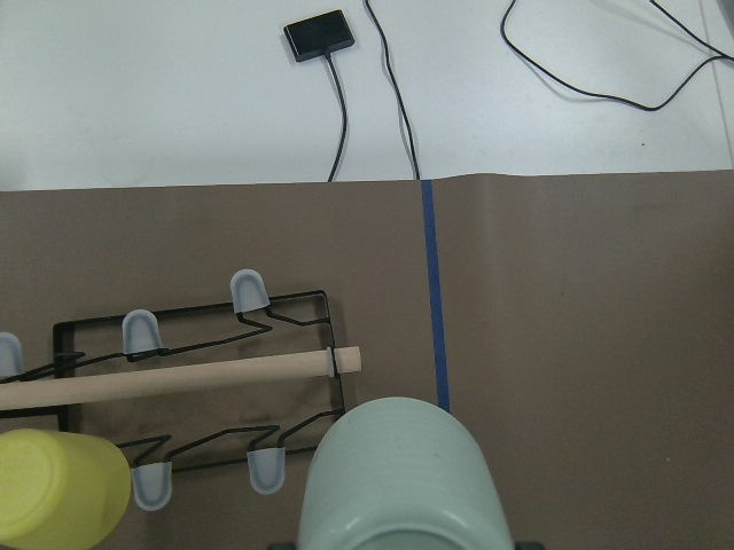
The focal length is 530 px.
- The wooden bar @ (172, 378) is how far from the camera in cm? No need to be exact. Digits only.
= 30
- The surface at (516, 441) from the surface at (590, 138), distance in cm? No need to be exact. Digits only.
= 39
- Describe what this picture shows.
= A black wire rack with grey-blue tips and a wooden rod across it sits on a brown surface beside a yellow cup-like object and a pale green one, with a blue strip of tape on the brown surface and black cables on a white surface beyond.
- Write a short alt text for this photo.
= Wire rack, wooden rod and cup-like objects on a brown surface
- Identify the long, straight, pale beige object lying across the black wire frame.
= It is a wooden rod.
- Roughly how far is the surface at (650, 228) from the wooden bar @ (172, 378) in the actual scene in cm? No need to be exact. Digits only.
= 46
